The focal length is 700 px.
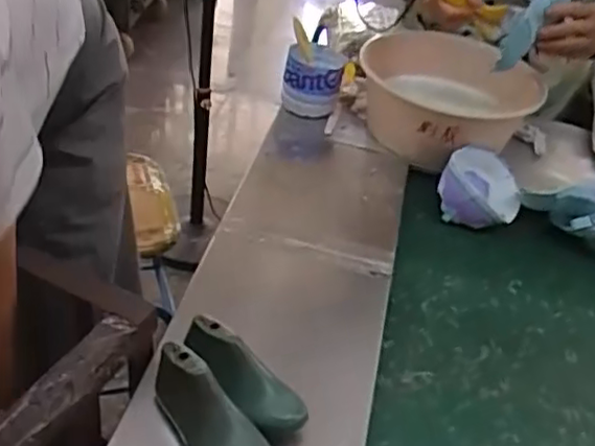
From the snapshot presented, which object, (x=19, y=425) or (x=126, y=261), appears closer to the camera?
(x=19, y=425)

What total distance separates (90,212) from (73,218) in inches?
1.03

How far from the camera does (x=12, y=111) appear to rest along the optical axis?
0.709 metres

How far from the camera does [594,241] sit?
1059 mm

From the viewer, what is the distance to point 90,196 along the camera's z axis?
950mm

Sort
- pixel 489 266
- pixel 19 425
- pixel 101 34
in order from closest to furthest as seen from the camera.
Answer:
pixel 19 425 → pixel 101 34 → pixel 489 266

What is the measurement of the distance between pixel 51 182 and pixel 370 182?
0.478 meters

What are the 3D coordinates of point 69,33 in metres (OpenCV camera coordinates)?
(-0.280, -0.233, 0.845)

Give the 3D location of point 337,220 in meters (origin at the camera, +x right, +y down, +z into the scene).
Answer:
(0.057, -0.003, 1.009)

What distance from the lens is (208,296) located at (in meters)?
0.989

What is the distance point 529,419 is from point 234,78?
7.532 feet

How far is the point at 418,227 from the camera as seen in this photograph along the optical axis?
3.469 ft

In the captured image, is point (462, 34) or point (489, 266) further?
point (462, 34)

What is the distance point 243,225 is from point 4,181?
1.404 ft

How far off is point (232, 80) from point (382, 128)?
1.797 meters

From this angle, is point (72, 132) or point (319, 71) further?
point (319, 71)

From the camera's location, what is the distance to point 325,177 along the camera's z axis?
3.594 feet

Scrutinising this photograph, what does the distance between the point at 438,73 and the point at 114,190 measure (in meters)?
0.647

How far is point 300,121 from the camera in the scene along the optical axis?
3.942 feet

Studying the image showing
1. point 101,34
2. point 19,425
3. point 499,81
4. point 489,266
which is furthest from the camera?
point 499,81

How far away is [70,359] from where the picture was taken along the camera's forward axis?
2.218 feet

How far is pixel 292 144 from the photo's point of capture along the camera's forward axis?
3.872ft

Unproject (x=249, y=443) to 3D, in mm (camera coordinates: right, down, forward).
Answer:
(-45, 206, 654)
